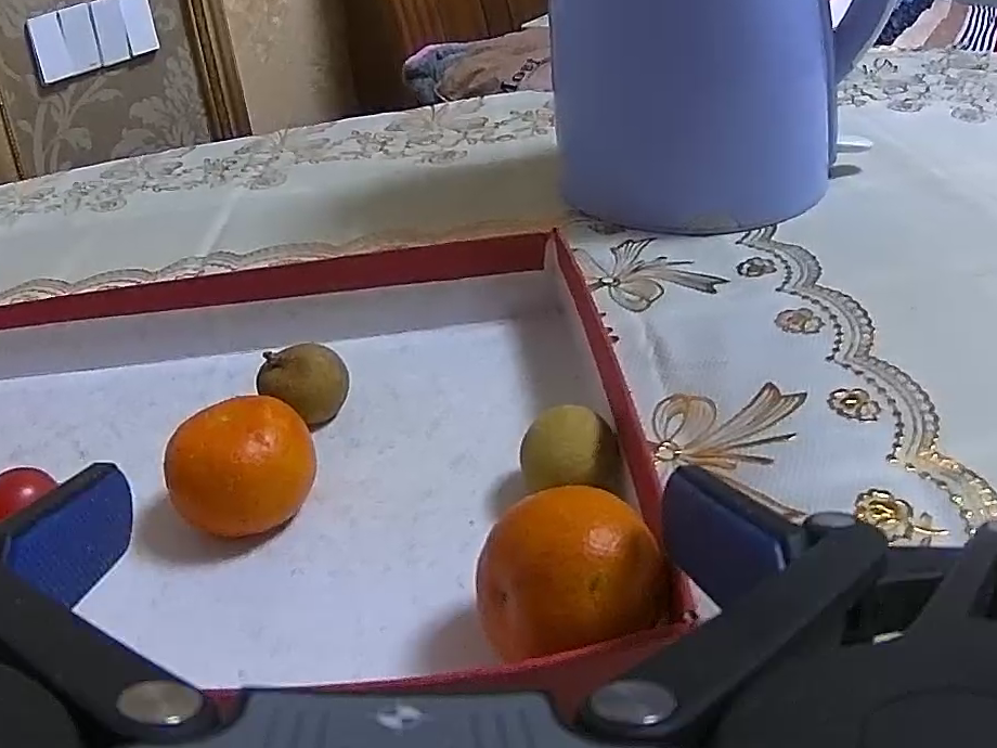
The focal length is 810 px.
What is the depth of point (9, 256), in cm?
50.4
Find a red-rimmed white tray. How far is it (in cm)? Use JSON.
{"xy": [458, 343], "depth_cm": 30.6}
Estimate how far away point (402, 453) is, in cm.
25.3
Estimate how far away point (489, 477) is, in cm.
23.5
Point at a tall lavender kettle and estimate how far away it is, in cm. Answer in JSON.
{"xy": [699, 54], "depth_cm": 34.1}
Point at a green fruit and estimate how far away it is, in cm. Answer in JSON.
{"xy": [308, 376], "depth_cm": 26.4}
